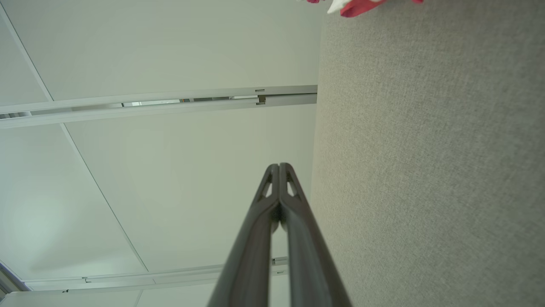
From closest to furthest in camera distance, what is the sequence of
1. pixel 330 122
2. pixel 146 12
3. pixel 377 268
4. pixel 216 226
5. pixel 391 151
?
pixel 391 151
pixel 377 268
pixel 330 122
pixel 146 12
pixel 216 226

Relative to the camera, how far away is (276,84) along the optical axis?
0.787 m

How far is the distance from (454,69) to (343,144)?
18.0 cm

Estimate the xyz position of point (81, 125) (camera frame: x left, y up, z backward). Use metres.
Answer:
(0.756, 0.110, -0.815)

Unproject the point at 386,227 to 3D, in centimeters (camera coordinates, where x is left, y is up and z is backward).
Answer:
(-12.2, -7.9, -22.0)

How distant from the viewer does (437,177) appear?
155 millimetres

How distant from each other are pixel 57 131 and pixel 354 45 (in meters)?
1.122

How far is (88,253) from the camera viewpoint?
1.182m

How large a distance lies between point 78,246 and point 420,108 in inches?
65.46

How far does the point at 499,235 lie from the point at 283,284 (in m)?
1.206

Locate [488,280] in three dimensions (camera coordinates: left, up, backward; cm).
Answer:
(-14.1, -8.3, -12.7)

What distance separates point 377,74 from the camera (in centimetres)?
21.5

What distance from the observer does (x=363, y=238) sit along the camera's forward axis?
270mm

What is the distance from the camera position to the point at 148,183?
97.2cm

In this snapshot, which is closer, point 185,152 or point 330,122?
point 330,122

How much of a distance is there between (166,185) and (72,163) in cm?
40.6

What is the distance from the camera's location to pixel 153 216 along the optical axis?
1071 mm

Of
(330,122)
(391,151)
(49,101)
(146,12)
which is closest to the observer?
(391,151)

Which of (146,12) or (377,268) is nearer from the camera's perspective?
(377,268)

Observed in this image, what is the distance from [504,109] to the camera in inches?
4.30

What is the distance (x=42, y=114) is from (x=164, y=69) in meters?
0.533

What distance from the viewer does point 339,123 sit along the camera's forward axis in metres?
0.317

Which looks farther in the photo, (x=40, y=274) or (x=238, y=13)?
(x=40, y=274)
